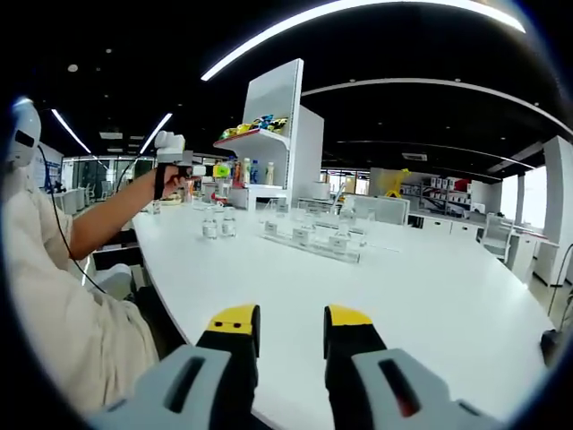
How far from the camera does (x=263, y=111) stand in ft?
4.988

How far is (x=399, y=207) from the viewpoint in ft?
3.668

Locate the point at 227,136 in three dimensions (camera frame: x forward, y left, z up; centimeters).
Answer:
(149.4, 58.2, 69.8)

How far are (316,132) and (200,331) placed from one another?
13.039 feet

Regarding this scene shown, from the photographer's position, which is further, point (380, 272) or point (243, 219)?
point (243, 219)

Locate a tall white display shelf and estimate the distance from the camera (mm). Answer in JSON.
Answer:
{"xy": [269, 134], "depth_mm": 1174}

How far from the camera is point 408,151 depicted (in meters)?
4.861

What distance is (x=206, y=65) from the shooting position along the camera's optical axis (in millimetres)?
2010

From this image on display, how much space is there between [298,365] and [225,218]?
480 millimetres

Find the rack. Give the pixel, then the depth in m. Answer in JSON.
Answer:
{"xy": [309, 237], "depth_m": 0.508}

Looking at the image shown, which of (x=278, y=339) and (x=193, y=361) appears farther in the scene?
(x=278, y=339)

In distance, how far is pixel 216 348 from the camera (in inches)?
2.39

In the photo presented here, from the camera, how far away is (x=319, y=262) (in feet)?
1.412

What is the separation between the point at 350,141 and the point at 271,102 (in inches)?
167.59

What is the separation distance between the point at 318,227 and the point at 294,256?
0.355ft

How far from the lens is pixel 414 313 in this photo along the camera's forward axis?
219mm

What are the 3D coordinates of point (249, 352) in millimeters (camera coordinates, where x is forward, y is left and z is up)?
(63, 19, -58)

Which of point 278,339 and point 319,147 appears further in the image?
point 319,147

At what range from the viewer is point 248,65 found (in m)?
2.242
